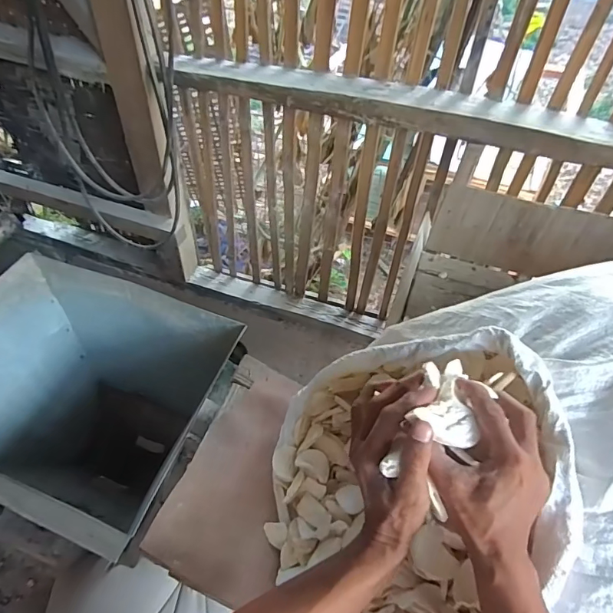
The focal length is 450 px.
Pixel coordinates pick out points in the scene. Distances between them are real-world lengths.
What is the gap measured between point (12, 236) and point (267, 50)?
1014 mm

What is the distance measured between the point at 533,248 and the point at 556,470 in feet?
2.05

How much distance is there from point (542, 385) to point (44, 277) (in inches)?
22.18

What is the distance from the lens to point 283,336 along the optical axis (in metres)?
1.42

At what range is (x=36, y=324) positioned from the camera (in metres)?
0.51

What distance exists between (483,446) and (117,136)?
1221 mm

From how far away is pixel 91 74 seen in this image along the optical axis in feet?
3.38

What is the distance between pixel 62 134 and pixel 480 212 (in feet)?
3.14

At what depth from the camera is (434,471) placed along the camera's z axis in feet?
1.25

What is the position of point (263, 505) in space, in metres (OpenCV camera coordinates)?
(-0.057, 0.258, 0.557)

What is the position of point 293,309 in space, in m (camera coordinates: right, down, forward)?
(-0.044, 0.015, 1.362)

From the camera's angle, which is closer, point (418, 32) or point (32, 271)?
point (32, 271)

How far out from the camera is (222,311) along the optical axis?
1.40 metres

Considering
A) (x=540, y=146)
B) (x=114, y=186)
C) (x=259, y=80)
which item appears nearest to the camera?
(x=540, y=146)

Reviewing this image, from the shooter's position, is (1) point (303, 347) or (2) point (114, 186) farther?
(1) point (303, 347)

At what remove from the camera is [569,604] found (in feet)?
1.29

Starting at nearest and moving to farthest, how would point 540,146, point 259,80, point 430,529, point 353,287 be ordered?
1. point 430,529
2. point 540,146
3. point 259,80
4. point 353,287

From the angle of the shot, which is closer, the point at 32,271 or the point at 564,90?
the point at 32,271

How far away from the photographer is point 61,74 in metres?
1.00

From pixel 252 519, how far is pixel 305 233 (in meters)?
0.86

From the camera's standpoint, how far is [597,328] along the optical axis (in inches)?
19.45

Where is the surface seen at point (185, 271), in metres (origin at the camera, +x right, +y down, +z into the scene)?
(-0.382, -0.105, 1.383)

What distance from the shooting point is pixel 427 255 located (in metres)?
1.01
